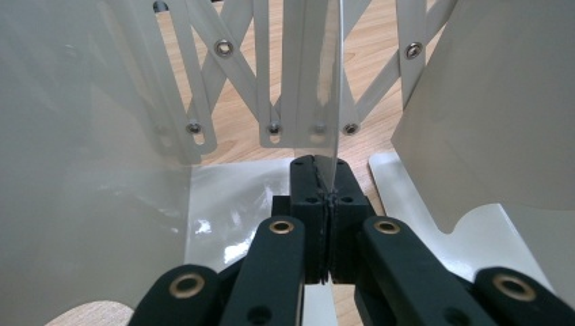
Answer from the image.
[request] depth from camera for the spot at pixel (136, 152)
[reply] about 15.0 centimetres
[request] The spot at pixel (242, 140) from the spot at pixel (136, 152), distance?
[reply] about 9.8 centimetres
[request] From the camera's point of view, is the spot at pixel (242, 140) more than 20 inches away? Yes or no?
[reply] no
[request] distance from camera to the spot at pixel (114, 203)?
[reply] about 12.3 centimetres
